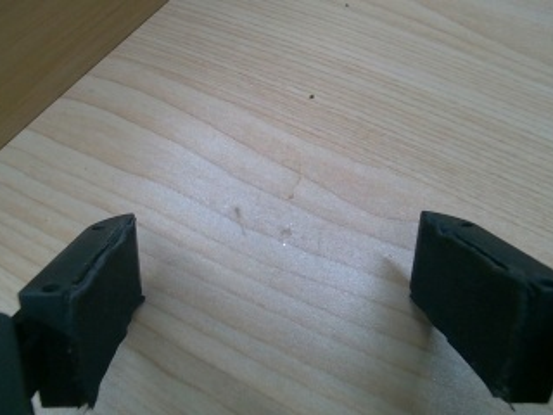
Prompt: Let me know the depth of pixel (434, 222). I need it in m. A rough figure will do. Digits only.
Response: 0.08

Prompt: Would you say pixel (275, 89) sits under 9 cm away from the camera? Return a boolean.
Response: False

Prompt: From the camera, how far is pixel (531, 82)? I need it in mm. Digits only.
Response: 153

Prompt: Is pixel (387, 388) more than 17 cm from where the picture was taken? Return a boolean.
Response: False

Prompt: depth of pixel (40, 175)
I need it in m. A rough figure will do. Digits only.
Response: 0.11

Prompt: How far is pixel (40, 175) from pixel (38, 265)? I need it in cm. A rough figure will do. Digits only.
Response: 3

